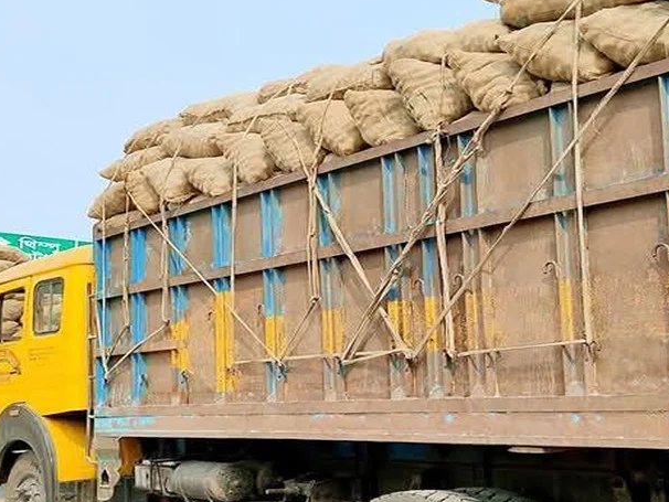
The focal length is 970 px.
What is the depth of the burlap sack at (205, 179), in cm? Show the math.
Opposite edges: (185, 174), (232, 174)
Real size: about 27.4 cm
Size in pixels = 232 - 185 = 47 px
Depth = focal length * real size / size in pixels = 970 * 27.4 / 47 = 565.5 cm
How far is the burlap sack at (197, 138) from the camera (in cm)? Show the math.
Opposite edges: (162, 137), (223, 132)
Real size: about 36.9 cm
Size in pixels = sqrt((223 - 162)^2 + (137 - 132)^2) = 61 px
Depth = focal length * real size / size in pixels = 970 * 36.9 / 61 = 586.8 cm
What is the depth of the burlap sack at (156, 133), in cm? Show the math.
Opposite edges: (123, 146), (183, 123)
Real size: about 42.0 cm
Size in pixels = sqrt((183 - 123)^2 + (146 - 123)^2) = 64 px
Depth = focal length * real size / size in pixels = 970 * 42.0 / 64 = 636.6 cm
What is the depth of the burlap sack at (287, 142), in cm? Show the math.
Opposite edges: (269, 118), (306, 170)
Real size: about 33.5 cm
Size in pixels = sqrt((306 - 269)^2 + (170 - 118)^2) = 64 px
Depth = focal length * real size / size in pixels = 970 * 33.5 / 64 = 507.7 cm
